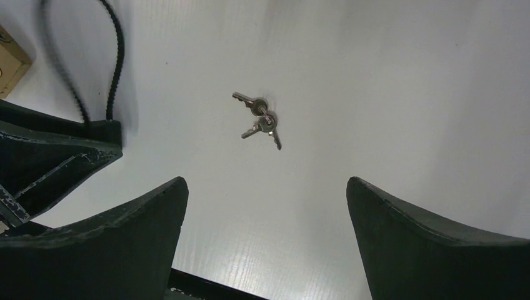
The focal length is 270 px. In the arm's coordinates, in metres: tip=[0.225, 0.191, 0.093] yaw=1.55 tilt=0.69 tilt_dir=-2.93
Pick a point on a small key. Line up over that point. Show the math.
Small key: at (264, 126)
Where the gripper would land: (286, 149)
Offset right in the image ≈ -0.018 m
Offset up in the image ≈ 0.021 m
Image right, in the arm's axes = (cos(yaw), sin(yaw)) = (cos(1.55), sin(1.55)) = (0.021, 1.000)
Image up, in the arm's axes = (-sin(yaw), cos(yaw)) = (-1.000, 0.021)
Move = offset right × image right + offset up × image up = -0.018 × (0.021, 1.000) + 0.021 × (-1.000, 0.021) = (-0.021, -0.018) m
New position = tip + move = (0.225, 0.191) + (-0.021, -0.018) = (0.204, 0.173) m
Length of the move = √((-0.021)² + (-0.018)²) = 0.028 m
Lined up to begin with (within 0.02 m)? 0.028 ≥ 0.02, so no
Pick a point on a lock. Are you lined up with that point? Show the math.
Lock: at (15, 60)
Where the gripper would land: (286, 149)
Offset right in the image ≈ -0.245 m
Offset up in the image ≈ 0.080 m
Image right, in the arm's axes = (cos(yaw), sin(yaw)) = (cos(1.55), sin(1.55)) = (0.021, 1.000)
Image up, in the arm's axes = (-sin(yaw), cos(yaw)) = (-1.000, 0.021)
Move = offset right × image right + offset up × image up = -0.245 × (0.021, 1.000) + 0.080 × (-1.000, 0.021) = (-0.085, -0.243) m
New position = tip + move = (0.225, 0.191) + (-0.085, -0.243) = (0.140, -0.052) m
Length of the move = √((-0.085)² + (-0.243)²) = 0.257 m
Lined up (within 0.02 m)? 0.257 ≥ 0.02, so no
